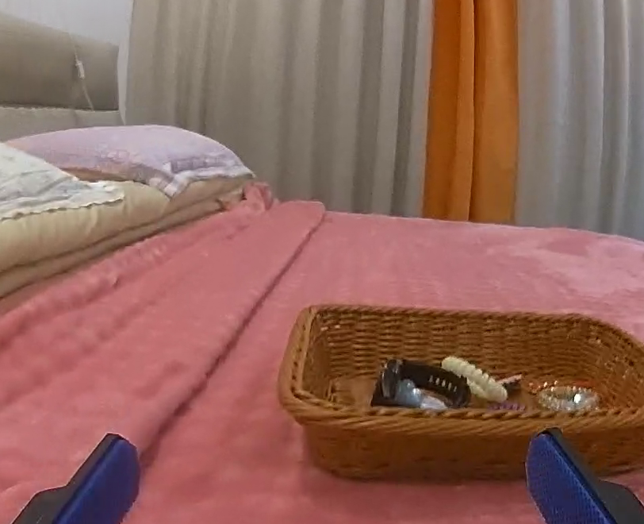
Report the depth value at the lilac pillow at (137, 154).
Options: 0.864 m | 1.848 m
0.864 m
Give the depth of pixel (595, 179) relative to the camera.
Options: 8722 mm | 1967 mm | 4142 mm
1967 mm
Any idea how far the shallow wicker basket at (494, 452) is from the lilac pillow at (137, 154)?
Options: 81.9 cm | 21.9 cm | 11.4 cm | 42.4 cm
81.9 cm
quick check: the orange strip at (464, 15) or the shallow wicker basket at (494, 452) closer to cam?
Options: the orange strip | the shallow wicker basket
the shallow wicker basket
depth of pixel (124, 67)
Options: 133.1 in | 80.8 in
80.8 in
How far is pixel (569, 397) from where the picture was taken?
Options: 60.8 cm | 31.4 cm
31.4 cm
